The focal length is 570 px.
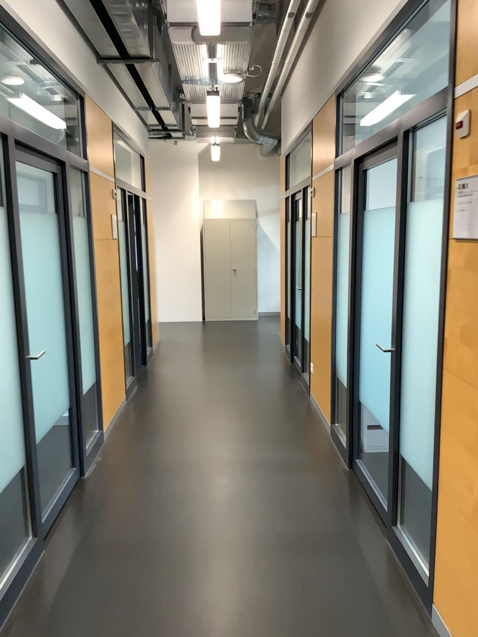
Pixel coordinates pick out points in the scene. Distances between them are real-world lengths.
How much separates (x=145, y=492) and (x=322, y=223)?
2465 millimetres

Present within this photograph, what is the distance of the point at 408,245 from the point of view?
274 centimetres

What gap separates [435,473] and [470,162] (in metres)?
1.17

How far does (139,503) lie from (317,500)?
3.55 ft

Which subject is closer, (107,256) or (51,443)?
(51,443)

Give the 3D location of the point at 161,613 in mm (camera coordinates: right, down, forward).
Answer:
(-332, 1262, 2449)

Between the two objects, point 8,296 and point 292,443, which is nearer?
point 8,296

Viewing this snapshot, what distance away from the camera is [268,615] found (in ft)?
7.96

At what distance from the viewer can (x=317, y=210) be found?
4.79 m

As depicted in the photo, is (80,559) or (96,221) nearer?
(80,559)

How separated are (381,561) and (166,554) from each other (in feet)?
3.53

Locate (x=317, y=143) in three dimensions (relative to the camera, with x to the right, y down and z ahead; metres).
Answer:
(0.65, -1.46, 4.78)

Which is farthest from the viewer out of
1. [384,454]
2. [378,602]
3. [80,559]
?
[384,454]

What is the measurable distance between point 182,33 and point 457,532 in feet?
12.0

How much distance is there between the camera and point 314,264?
4953mm

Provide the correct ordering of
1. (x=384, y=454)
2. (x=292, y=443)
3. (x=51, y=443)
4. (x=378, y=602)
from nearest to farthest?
(x=378, y=602)
(x=51, y=443)
(x=384, y=454)
(x=292, y=443)

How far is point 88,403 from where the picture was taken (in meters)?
4.13

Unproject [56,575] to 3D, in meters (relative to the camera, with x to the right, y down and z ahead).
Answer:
(-0.87, 1.23, 2.74)

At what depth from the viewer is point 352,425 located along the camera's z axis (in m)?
4.18

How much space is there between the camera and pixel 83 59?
4098 mm

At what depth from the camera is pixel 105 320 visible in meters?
4.69

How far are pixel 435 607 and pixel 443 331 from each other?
109 centimetres

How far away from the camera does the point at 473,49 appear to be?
1908 mm
